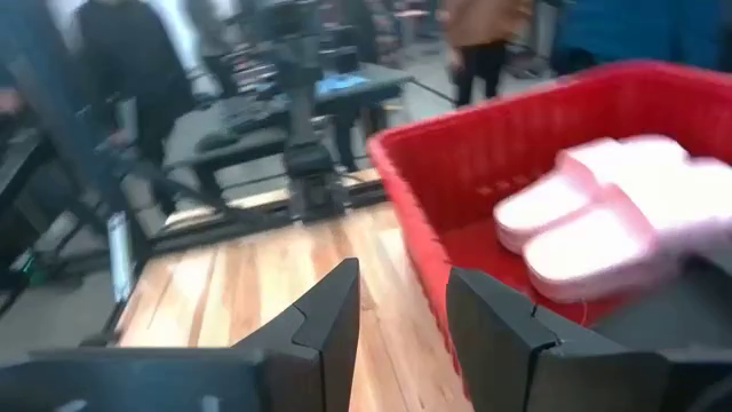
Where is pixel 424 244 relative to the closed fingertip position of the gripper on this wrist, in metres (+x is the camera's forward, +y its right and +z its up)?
(0.209, 0.040, -0.013)

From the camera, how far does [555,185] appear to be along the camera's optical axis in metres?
0.548

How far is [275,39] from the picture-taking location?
519 mm

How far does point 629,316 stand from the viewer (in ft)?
1.202

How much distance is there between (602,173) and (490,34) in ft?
7.612

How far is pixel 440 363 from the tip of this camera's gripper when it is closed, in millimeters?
379

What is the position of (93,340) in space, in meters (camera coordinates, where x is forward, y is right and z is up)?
(0.550, -0.411, -0.199)

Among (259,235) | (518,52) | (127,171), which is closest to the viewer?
(127,171)

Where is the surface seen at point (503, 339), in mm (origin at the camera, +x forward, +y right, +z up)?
(69, 26, -25)

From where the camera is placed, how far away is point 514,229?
532 mm

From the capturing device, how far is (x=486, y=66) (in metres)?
2.613

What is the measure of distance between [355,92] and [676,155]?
832mm

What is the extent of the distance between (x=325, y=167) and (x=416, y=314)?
1.152 feet

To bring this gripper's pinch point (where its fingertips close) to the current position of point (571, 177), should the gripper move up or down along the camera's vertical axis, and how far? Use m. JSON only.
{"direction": "up", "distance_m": 0.062}

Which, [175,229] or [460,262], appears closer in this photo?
[460,262]

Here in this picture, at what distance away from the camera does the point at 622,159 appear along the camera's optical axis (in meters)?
0.483

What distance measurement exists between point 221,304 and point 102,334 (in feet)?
0.582

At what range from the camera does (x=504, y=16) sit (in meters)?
2.403

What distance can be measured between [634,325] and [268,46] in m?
0.553

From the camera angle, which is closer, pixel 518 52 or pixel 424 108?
pixel 424 108

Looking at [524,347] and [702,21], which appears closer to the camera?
[524,347]

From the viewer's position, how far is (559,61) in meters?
1.073

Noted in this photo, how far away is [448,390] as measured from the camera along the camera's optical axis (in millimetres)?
409

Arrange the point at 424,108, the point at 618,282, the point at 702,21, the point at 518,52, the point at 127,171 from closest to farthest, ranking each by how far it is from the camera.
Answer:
the point at 618,282 < the point at 127,171 < the point at 702,21 < the point at 424,108 < the point at 518,52

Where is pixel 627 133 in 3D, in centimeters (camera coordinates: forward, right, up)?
(58.7, 41.8, 11.9)

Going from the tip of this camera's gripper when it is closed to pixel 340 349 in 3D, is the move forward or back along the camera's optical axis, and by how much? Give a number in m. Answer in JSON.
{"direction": "back", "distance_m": 0.038}

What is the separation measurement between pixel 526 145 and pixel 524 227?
0.150 metres
